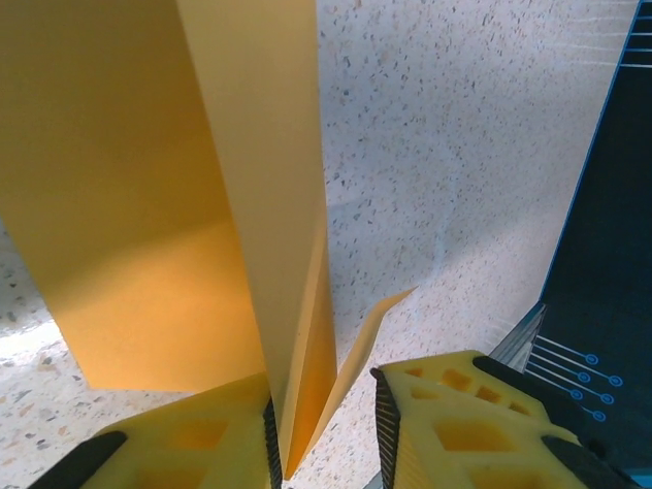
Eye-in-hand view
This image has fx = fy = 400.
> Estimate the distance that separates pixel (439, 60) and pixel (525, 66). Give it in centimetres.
roughly 12.0 cm
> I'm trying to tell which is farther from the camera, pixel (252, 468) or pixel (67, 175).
pixel (67, 175)
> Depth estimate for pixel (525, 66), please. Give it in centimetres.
roughly 27.1 cm
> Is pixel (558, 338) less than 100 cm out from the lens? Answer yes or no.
yes
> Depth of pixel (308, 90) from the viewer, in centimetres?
roughly 13.3 cm
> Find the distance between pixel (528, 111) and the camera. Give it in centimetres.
roughly 30.4 cm
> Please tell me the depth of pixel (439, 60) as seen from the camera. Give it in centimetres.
roughly 19.0 cm
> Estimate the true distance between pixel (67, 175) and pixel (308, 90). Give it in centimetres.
roughly 7.8 cm
